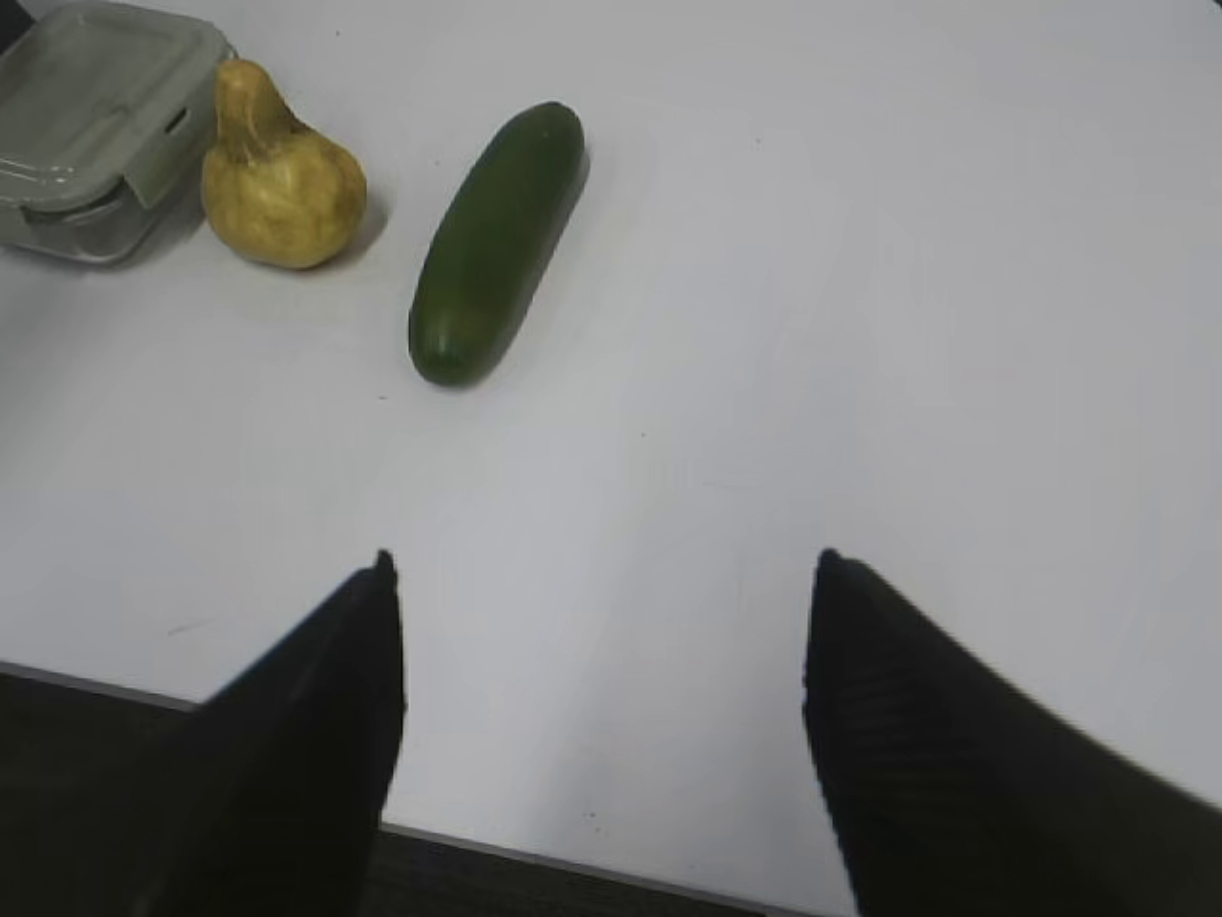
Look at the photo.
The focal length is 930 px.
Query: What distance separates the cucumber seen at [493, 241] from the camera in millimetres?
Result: 418mm
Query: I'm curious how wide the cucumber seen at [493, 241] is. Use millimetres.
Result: 55mm
